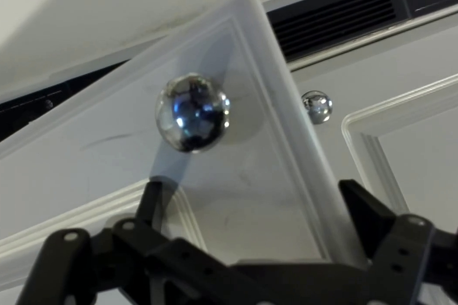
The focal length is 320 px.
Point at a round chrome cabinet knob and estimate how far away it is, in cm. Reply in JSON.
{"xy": [316, 101], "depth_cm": 29.2}
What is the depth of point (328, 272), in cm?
9.2
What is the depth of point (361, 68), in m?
0.299
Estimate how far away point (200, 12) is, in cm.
27.8
